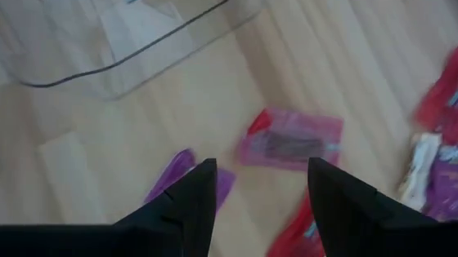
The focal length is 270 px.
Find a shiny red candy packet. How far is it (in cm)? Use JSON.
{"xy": [295, 251], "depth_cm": 27.7}
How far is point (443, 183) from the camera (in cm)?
28.7
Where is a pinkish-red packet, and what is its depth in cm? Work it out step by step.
Pixel: (289, 136)
Opposite edges: (246, 135), (340, 146)
Size in the image = √((340 − 246)² + (146 − 135)²) = 95 px
Actual size ≈ 10.5 cm
Distance = focal length × actual size ÷ size in the image = 270 × 10.5 ÷ 95 = 29.8 cm
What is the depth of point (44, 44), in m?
0.297
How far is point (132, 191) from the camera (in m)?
0.282
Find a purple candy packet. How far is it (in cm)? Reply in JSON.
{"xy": [182, 163], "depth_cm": 28.5}
